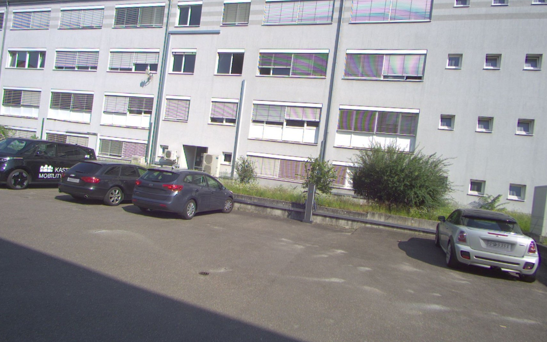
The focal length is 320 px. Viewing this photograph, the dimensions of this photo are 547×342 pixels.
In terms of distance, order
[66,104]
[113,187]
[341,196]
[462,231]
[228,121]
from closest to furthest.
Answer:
[462,231] → [113,187] → [341,196] → [228,121] → [66,104]

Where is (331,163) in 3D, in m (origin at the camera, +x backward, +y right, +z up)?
(-16.26, 2.97, 0.35)

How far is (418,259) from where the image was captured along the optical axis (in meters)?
8.06

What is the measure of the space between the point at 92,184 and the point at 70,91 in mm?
18056

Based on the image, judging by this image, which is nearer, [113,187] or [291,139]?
[113,187]

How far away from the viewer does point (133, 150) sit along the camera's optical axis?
72.1ft

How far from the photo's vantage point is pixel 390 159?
13416 mm

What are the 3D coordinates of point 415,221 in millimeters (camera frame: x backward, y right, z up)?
(-11675, 5190, -1773)

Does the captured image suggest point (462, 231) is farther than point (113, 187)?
No

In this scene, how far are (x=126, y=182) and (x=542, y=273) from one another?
1216 centimetres

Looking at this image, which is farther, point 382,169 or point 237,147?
point 237,147

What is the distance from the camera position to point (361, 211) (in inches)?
493

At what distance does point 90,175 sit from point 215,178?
26.2ft

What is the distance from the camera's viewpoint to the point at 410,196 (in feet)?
39.4

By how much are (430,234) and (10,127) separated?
30.9 m

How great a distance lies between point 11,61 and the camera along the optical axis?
26.3 meters

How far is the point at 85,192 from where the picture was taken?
9.75 meters

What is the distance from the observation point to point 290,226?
36.0 ft

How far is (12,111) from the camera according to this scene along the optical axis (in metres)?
25.7

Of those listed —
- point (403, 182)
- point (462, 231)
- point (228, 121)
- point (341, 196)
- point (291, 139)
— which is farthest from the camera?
point (228, 121)

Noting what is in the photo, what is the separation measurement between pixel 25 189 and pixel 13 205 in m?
4.38

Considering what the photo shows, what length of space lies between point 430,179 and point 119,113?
66.9 ft

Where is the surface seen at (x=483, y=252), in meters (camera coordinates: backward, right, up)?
(-6.99, 4.60, -1.73)
